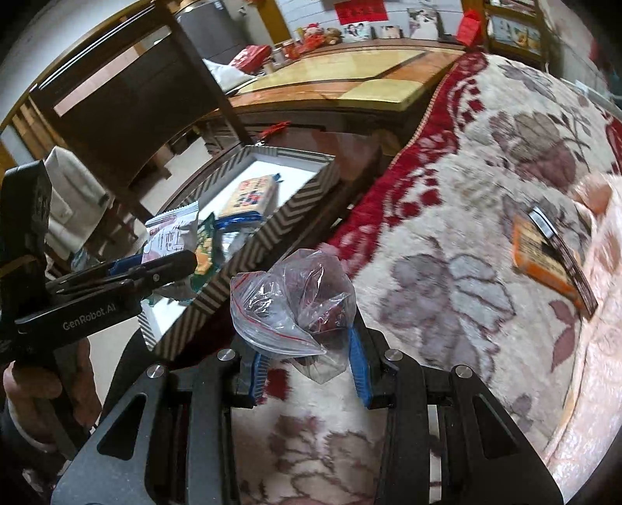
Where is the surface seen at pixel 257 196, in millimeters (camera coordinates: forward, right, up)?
(297, -65, 74)

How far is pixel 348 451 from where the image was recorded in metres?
0.144

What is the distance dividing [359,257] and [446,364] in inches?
5.50

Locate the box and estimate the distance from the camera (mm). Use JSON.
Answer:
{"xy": [264, 241], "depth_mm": 265}

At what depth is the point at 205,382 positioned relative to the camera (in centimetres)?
6.2

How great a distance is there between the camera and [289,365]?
20.8 centimetres

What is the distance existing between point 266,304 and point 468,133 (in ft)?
1.362

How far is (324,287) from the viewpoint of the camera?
10.9 cm

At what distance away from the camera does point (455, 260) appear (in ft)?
0.675

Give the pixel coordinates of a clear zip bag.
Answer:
(295,303)

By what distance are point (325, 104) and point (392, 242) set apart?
0.468 m

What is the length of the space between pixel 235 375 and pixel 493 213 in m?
0.295

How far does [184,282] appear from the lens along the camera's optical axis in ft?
0.552

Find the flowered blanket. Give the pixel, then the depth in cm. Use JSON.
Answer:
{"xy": [446, 253], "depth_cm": 21.4}

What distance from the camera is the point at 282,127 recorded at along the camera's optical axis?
19.13 inches

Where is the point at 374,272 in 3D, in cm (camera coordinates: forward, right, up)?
(22.5, 6.4, -1.8)

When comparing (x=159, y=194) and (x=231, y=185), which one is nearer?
(x=231, y=185)

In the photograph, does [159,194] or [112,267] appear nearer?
[112,267]

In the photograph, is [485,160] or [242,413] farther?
[485,160]

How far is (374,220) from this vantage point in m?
0.277

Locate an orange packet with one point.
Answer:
(544,256)
